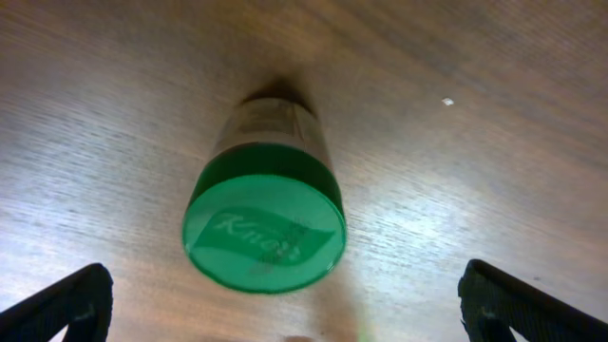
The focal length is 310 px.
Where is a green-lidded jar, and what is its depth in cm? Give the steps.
Location: (264, 237)
Opposite edges: (205, 167), (346, 237)
Size in pixels = √((346 − 205)² + (237 − 167)²) = 157 px
Real size ≈ 6.1 cm
Distance = focal length × real size / size in pixels = 310 × 6.1 / 157 = 12.0 cm
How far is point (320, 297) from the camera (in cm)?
27.6
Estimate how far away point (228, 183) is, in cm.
10.7
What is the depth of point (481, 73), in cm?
17.5
